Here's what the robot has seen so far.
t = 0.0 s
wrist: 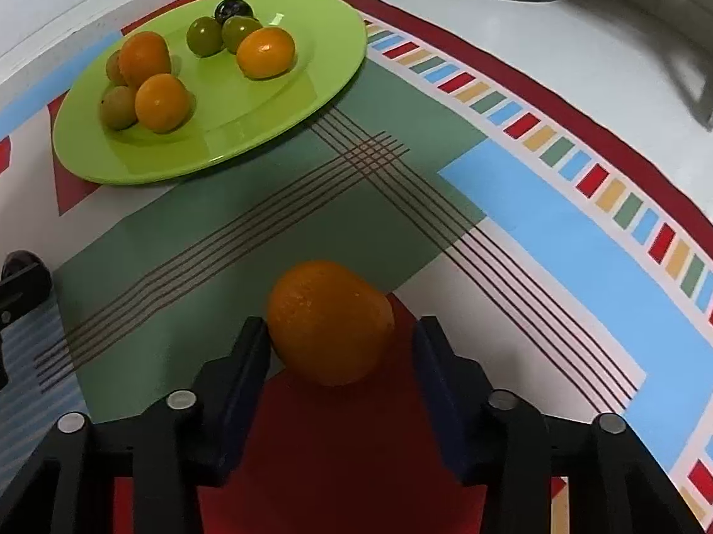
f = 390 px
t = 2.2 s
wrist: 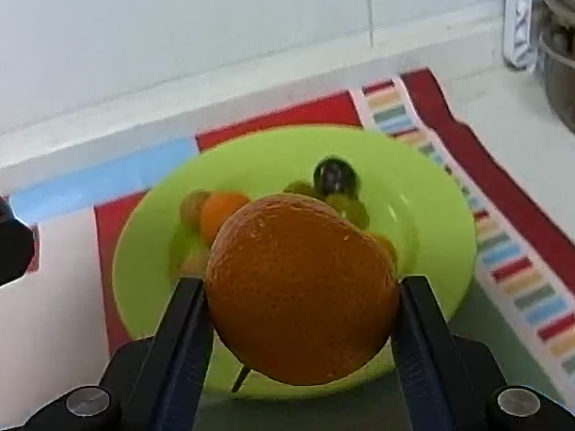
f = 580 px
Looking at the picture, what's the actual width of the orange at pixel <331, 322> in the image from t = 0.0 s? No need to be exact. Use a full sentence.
The estimated width of the orange at pixel <331, 322> in the image from t = 0.0 s is 4 centimeters.
